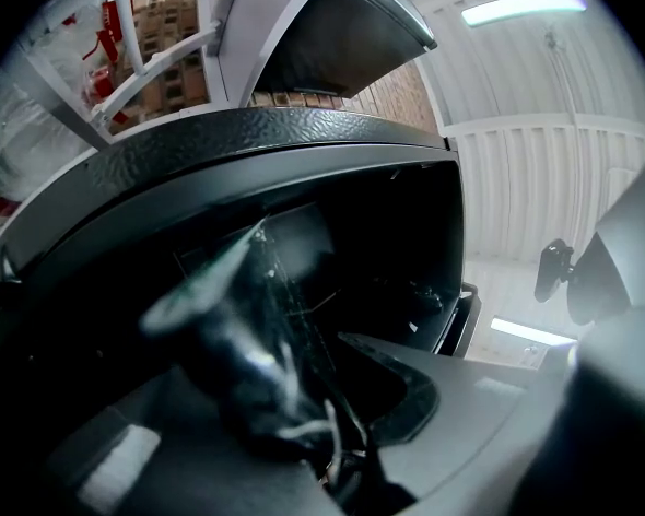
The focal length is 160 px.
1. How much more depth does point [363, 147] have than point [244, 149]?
3.3 centimetres
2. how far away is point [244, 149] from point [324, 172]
3.5 centimetres
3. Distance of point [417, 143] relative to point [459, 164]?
23.5 centimetres
